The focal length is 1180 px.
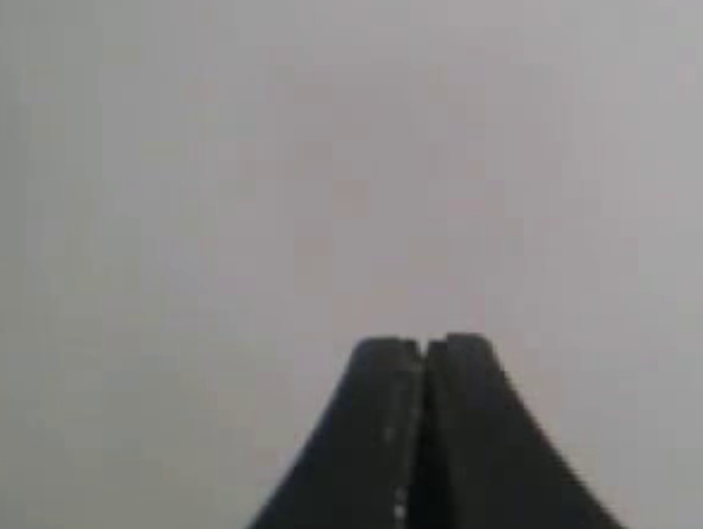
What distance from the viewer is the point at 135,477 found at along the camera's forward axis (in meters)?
0.600

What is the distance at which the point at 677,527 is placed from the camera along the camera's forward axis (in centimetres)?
48.2

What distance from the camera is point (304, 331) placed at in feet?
1.791

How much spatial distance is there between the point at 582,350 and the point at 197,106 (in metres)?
0.210

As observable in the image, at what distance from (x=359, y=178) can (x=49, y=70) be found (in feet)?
0.588

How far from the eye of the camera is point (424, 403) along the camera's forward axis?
4.04 inches

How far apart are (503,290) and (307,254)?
9.4 cm

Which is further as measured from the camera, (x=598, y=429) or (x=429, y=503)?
(x=598, y=429)

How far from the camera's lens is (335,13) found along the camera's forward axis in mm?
514

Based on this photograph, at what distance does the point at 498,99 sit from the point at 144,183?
0.186 m

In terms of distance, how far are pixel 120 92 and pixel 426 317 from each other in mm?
188

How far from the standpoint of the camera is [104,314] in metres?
0.596

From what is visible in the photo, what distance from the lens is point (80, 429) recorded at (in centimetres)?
61.3

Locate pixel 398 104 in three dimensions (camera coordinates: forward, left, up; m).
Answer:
(0.508, -0.020, 0.069)

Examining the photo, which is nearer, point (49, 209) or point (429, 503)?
point (429, 503)

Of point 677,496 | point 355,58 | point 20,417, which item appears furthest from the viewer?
point 20,417

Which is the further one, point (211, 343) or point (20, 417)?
point (20, 417)

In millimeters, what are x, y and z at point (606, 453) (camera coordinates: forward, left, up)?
(491, -103, -76)

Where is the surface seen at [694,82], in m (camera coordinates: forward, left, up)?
(0.449, -0.133, 0.070)

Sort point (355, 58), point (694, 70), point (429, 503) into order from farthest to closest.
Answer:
1. point (355, 58)
2. point (694, 70)
3. point (429, 503)

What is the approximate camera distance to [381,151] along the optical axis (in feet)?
1.689

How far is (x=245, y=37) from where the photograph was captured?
53.7 centimetres

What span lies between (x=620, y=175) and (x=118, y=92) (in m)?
0.250
